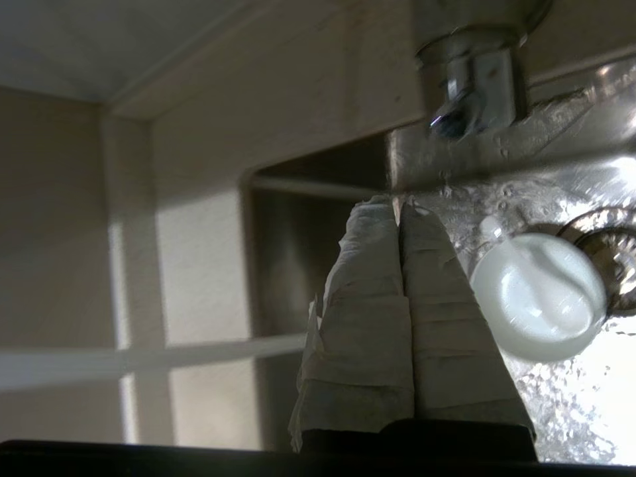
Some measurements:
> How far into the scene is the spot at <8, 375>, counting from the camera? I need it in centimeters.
approximately 40.7 cm
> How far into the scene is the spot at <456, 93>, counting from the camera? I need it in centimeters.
approximately 17.9 cm
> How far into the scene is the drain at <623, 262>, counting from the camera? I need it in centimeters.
approximately 34.9 cm
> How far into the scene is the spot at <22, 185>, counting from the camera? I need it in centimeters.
approximately 42.6 cm
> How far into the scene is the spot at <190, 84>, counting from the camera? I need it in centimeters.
approximately 39.0 cm
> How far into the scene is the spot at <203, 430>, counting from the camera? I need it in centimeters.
approximately 43.1 cm
